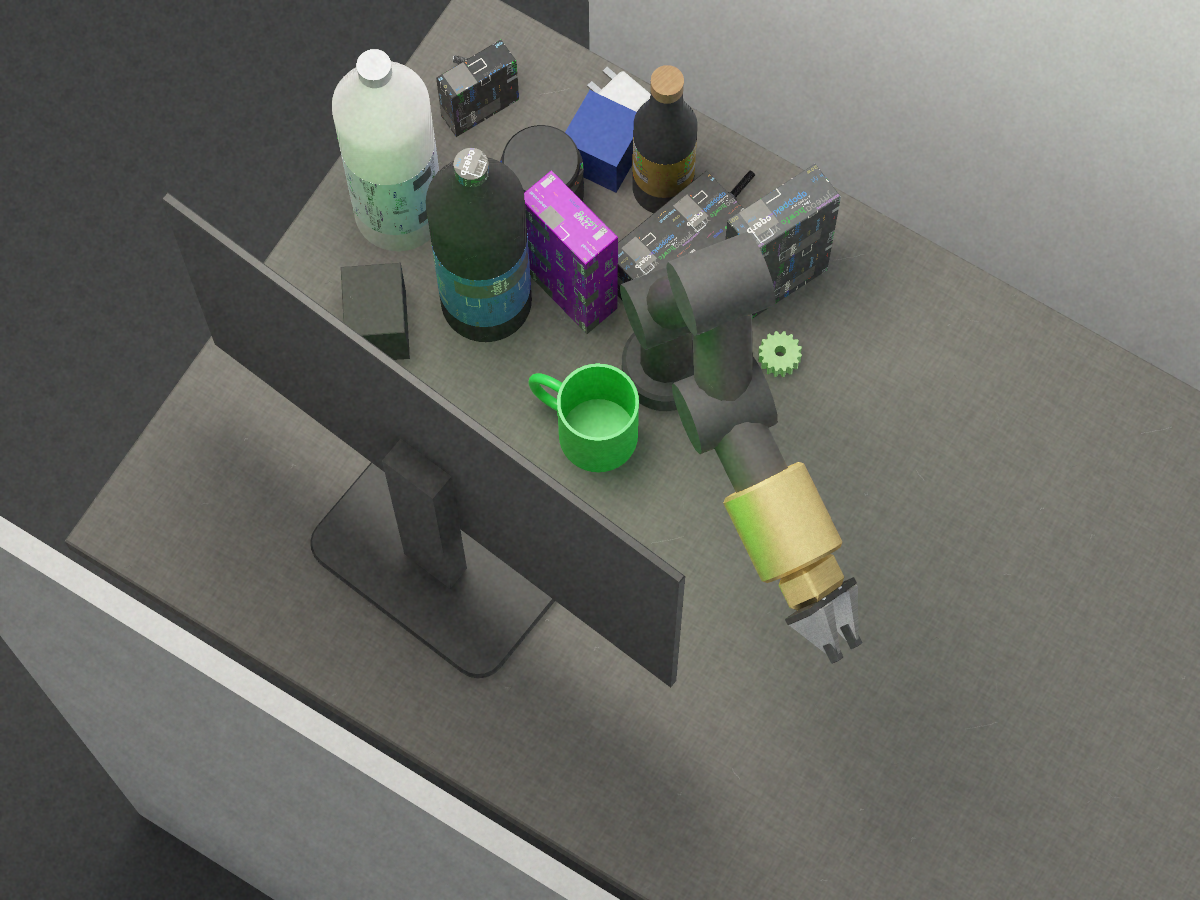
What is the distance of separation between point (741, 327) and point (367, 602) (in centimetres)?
54.7

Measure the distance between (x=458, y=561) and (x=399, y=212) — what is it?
33.9 centimetres

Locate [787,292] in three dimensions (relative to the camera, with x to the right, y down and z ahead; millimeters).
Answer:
(180, -151, 2705)

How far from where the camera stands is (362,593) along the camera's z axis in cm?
261.0

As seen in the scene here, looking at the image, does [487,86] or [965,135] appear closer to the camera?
[487,86]

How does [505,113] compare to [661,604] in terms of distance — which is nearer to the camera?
[661,604]

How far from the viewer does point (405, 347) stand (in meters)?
2.67

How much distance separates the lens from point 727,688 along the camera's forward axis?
2.59 metres

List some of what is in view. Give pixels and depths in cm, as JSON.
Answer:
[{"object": "box", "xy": [377, 306], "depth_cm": 263.8}]

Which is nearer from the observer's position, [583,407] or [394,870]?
[394,870]

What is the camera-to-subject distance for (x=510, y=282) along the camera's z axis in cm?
258.5

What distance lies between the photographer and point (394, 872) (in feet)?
8.21

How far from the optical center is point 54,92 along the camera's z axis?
374.7cm

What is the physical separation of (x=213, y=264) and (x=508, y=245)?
0.30 meters

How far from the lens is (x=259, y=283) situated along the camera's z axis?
2271 mm

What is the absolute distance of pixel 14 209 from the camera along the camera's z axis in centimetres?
369.1

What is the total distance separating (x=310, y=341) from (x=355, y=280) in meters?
0.34

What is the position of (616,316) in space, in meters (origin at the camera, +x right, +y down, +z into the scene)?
(0.016, -0.129, 2.709)
